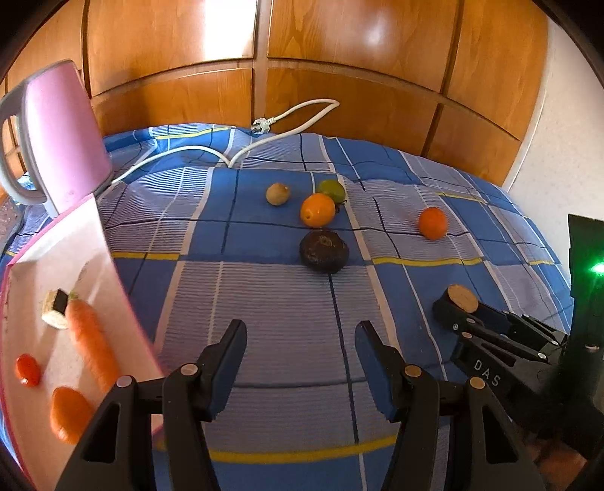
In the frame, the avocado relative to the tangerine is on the left.
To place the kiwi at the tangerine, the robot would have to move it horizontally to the right in the image.
